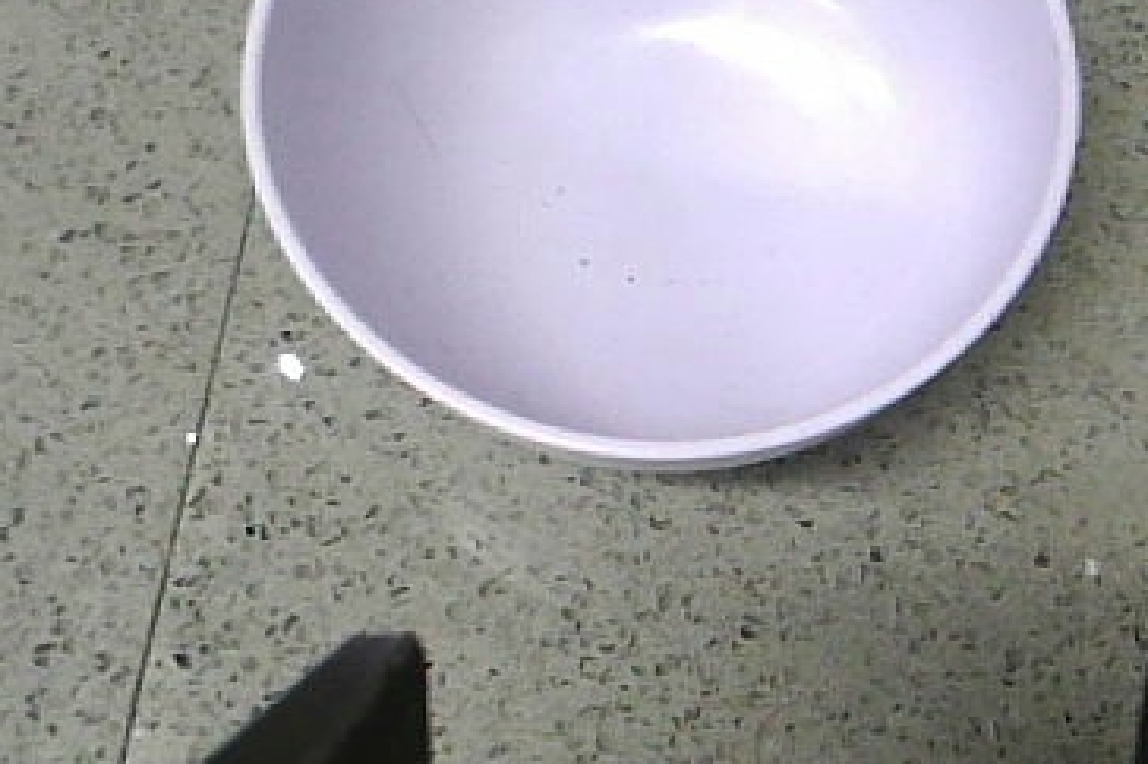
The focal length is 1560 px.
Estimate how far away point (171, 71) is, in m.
0.309
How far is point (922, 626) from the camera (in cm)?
27.8
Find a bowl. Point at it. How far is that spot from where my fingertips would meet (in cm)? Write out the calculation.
Where the fingertips would meet: pixel (797, 754), depth ≈ 12.0 cm
Bowl: pixel (663, 89), depth ≈ 30.1 cm
Ahead = object depth - fingertip depth = 30.1 - 12.0 = 18.1 cm
Right of the fingertips ≈ -2.6 cm
Down from the fingertips ≈ -8.3 cm
Total distance = sqrt(ahead^2 + right^2 + down^2) = sqrt(18.1^2 + (-2.6)^2 + (-8.3)^2) = 20.1 cm
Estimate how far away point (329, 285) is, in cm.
23.2
